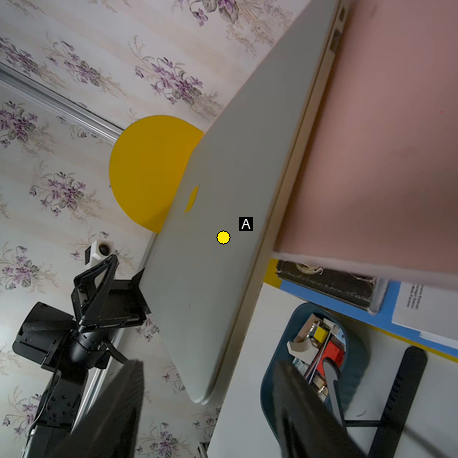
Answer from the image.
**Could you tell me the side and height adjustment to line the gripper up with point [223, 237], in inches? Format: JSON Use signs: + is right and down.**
{"right_in": 0.4, "down_in": -0.7}

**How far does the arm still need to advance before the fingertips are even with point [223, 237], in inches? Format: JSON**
{"estimate_in": 2.6}

